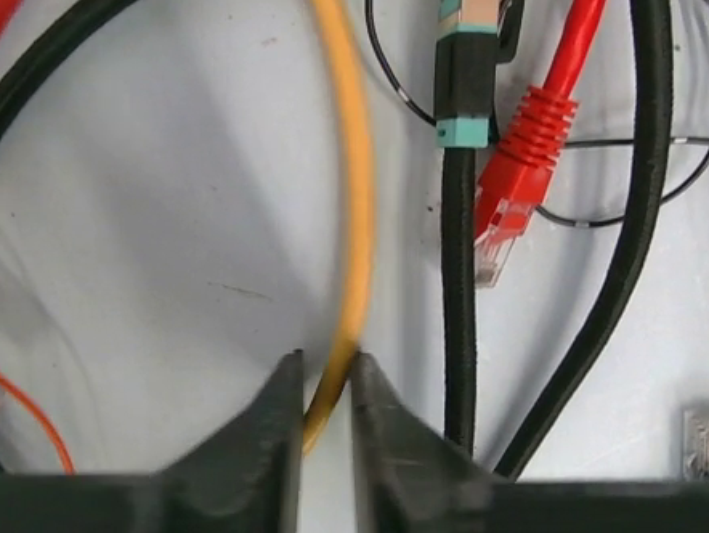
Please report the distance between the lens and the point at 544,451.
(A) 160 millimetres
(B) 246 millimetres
A
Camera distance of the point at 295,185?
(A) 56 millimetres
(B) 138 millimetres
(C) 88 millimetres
B
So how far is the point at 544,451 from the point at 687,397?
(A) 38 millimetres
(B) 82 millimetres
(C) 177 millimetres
A
